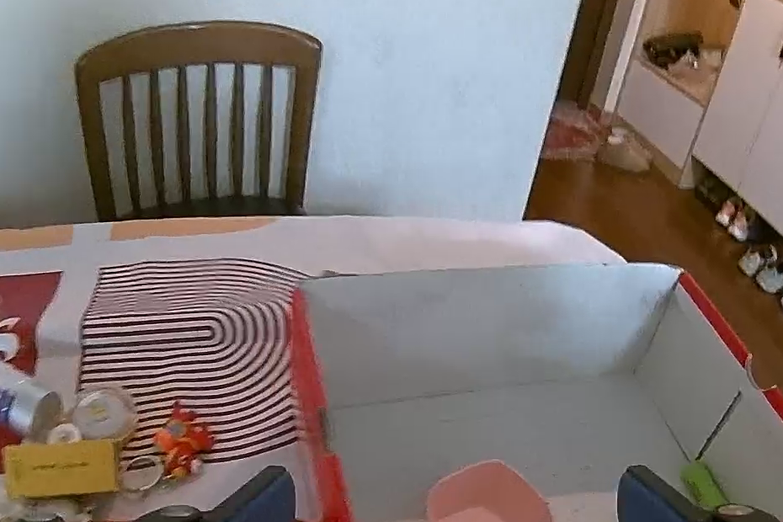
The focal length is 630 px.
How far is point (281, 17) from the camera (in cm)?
102.0
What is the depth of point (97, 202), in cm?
103.6
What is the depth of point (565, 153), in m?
2.678
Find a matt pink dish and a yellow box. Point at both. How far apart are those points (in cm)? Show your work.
Matt pink dish: pixel (485, 507), depth ≈ 38.2 cm
Yellow box: pixel (82, 465), depth ≈ 31.0 cm
Offset in the image plane ≈ 23.4 cm
Depth offset = 38.2 - 31.0 = 7.2 cm
Distance = sqrt(offset in the image plane^2 + depth offset^2) = sqrt(23.4^2 + 7.2^2) = 24.5 cm
